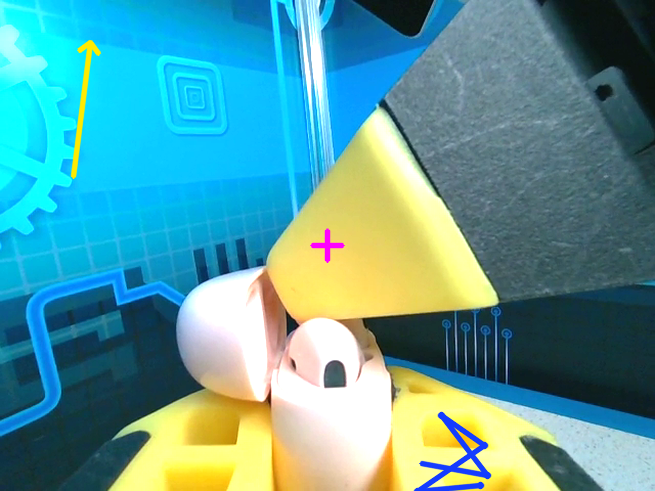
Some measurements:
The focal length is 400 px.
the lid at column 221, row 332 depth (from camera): 0.065 metres.
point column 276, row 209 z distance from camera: 0.780 metres.
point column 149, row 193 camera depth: 0.581 metres.
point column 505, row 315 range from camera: 0.693 metres.
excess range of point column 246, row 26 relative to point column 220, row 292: 0.634 metres.
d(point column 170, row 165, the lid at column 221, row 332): 0.598 metres.
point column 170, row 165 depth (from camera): 0.604 metres.
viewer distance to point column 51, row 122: 0.481 metres.
